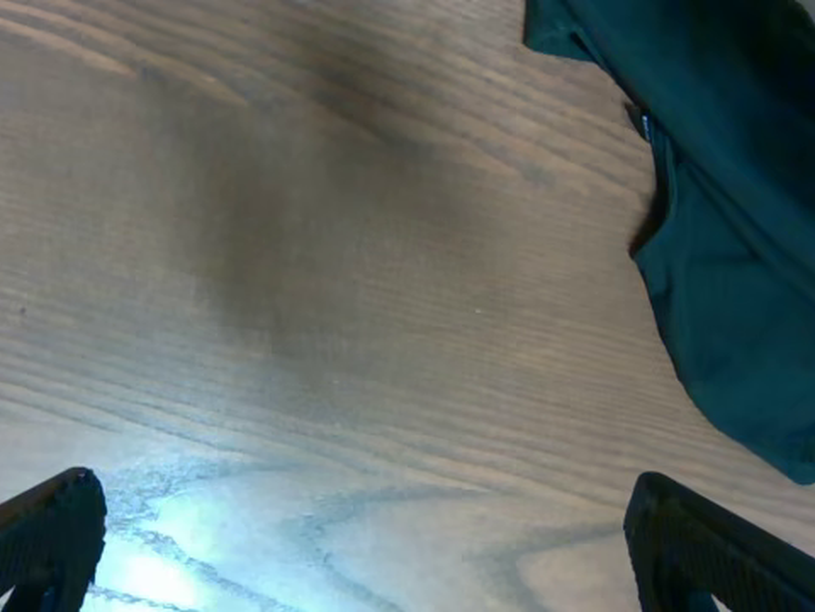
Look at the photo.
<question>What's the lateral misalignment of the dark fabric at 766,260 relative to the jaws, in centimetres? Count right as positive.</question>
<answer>26.4</answer>
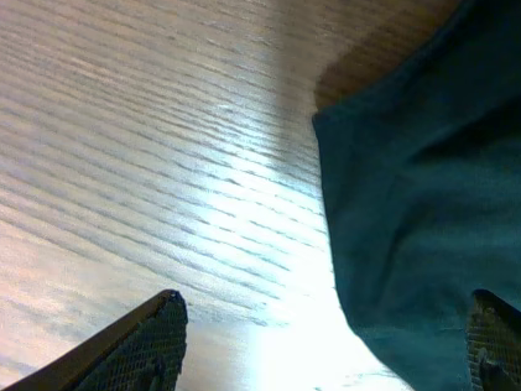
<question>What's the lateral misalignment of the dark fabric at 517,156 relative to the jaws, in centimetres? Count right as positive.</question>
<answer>7.3</answer>
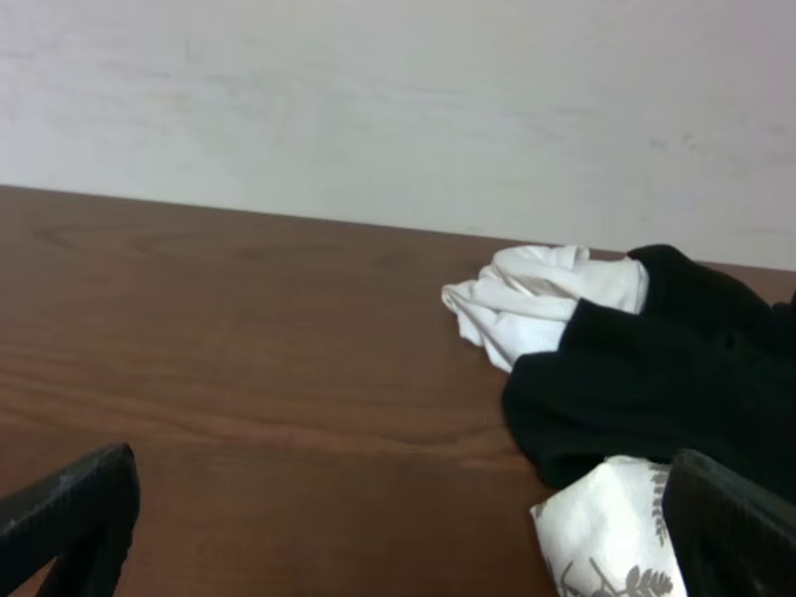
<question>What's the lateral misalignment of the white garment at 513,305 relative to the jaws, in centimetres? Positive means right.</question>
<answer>8.2</answer>
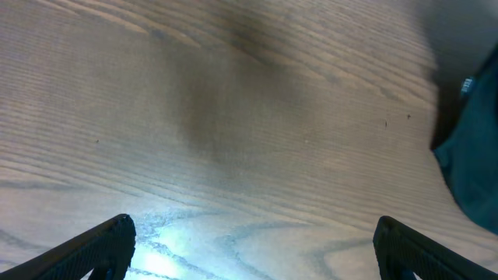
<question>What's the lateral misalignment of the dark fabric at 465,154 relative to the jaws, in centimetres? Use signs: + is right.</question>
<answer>28.7</answer>
